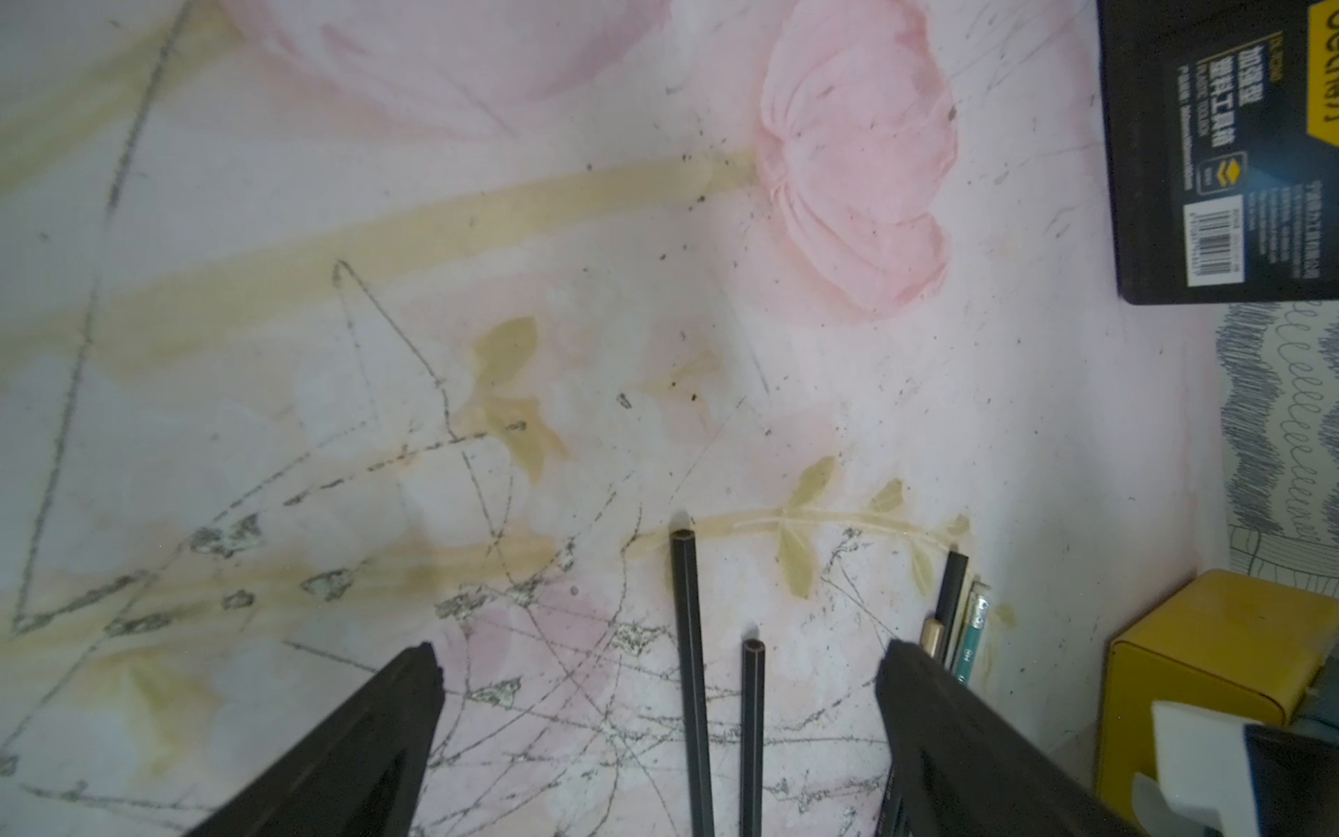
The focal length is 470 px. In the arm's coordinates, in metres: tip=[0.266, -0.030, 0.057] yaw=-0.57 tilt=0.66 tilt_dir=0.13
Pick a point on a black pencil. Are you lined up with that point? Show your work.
Black pencil: at (681, 542)
Going straight down, the gripper lands at: (585, 594)
Error right in the picture ≈ 0.027 m
Error up in the picture ≈ 0.010 m
Picture right, in the arm's axes = (cos(yaw), sin(yaw)) = (cos(-0.57), sin(-0.57)) = (0.842, -0.540)
Picture up, in the arm's axes = (-sin(yaw), cos(yaw)) = (0.540, 0.842)
Move = error right × picture right + error up × picture up = 0.027 × (0.842, -0.540) + 0.010 × (0.540, 0.842) = (0.028, -0.006) m
Target = tip + move = (0.266, -0.030) + (0.028, -0.006) = (0.294, -0.036) m
Distance to move = √(0.028² + (-0.006)²) = 0.029 m
Lined up (within 0.02 m)? 0.029 ≥ 0.02, so no
